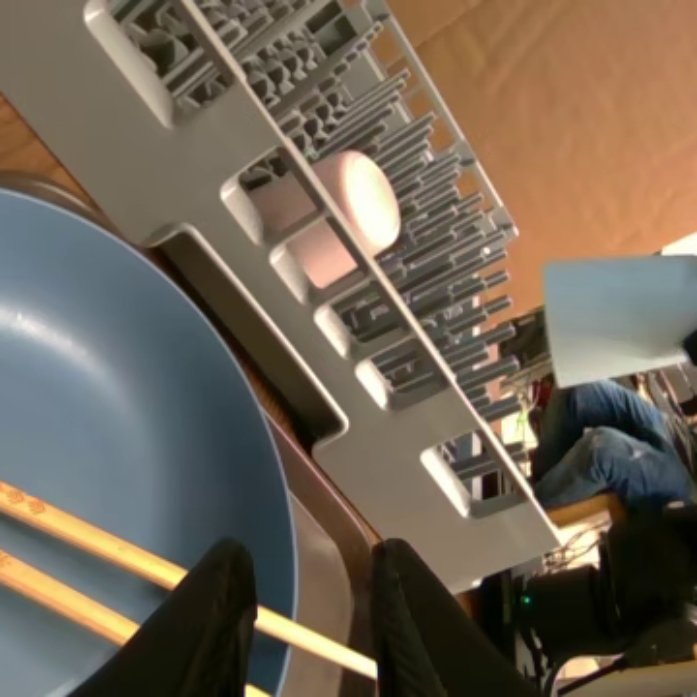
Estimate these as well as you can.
In the pointing direction, the distance still to close between the jaws and the dishwasher rack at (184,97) is 24.1 cm.
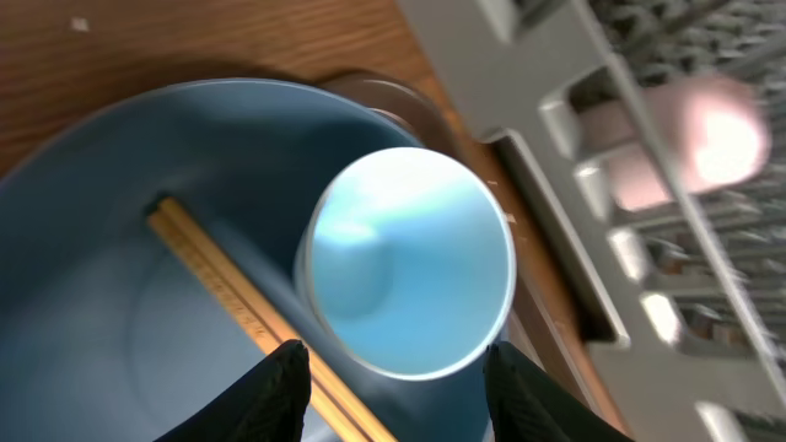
In the pointing direction, the distance still to close between the jaws and the light blue cup is 9.9 cm.
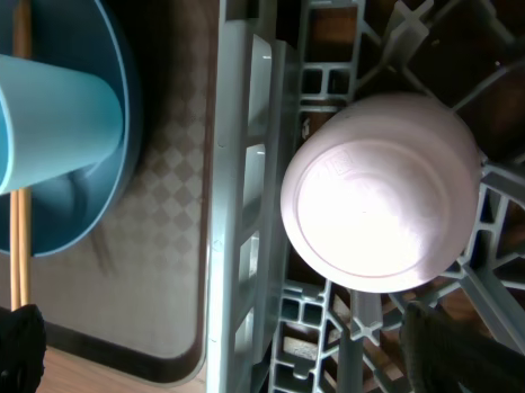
In the pointing direction, the distance still to close between the jaws and the light blue cup at (45,131) is 11.1 cm.
